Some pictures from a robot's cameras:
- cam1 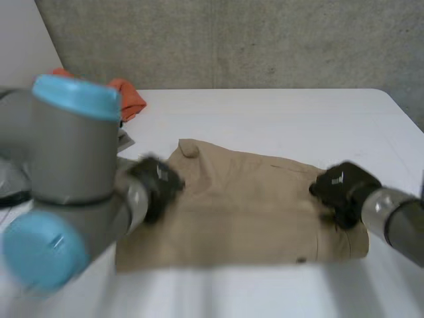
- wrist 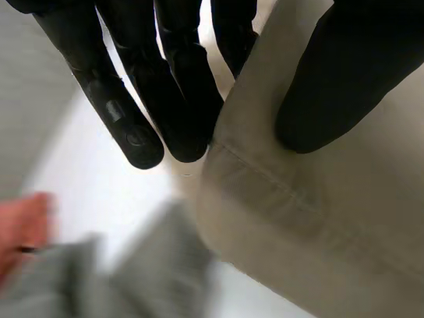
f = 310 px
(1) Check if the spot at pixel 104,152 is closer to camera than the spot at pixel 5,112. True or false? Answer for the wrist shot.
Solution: True
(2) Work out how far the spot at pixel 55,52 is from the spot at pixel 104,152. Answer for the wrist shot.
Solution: 39.3 centimetres
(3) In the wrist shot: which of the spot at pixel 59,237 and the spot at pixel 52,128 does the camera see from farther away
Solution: The spot at pixel 52,128
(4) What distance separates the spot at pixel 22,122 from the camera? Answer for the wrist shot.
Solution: 63.6 centimetres
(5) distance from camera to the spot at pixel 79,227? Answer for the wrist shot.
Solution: 36.9 centimetres
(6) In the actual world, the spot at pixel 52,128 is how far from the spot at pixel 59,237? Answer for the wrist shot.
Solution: 23.0 centimetres
